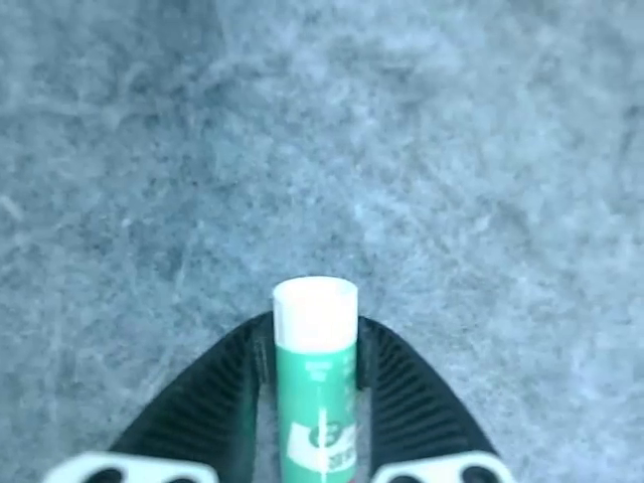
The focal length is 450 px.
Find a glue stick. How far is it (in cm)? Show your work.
Location: (317, 381)
Edge pixels: (277, 379), (355, 379)
Span in the image = 355 - 277 = 78 px
True span ≈ 2.0 cm
Distance = focal length * true span / span in the image = 450 * 2.0 / 78 = 11.5 cm
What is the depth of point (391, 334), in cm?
11.7
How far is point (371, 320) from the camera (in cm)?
12.8
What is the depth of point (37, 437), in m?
0.141
